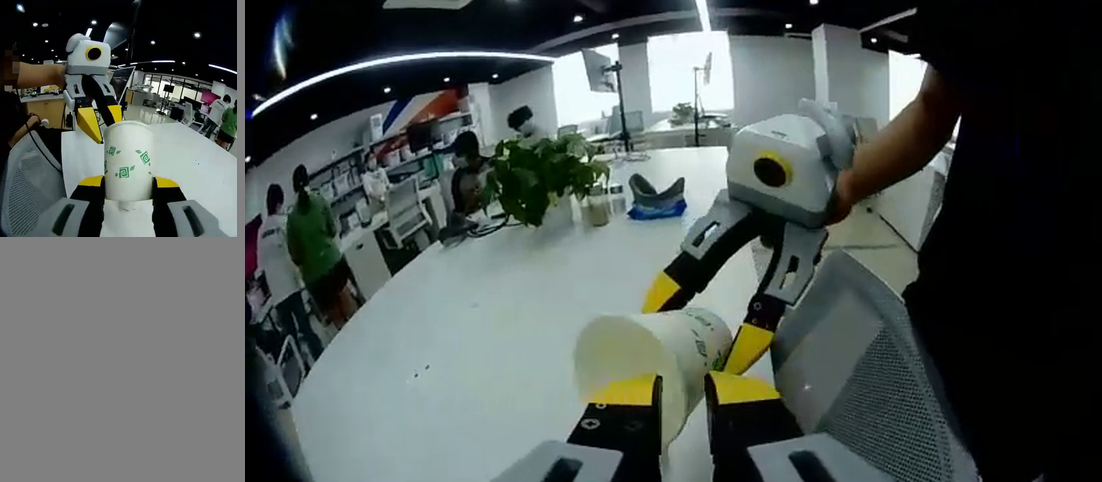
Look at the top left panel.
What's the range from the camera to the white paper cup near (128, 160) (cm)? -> 9.1 centimeters
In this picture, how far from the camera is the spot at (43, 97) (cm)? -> 150.1 centimeters
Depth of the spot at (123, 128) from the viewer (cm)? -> 11.2 centimeters
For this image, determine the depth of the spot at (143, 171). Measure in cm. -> 8.7 centimeters
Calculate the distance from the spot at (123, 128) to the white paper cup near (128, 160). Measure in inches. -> 1.4 inches
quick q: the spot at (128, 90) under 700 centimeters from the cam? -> yes
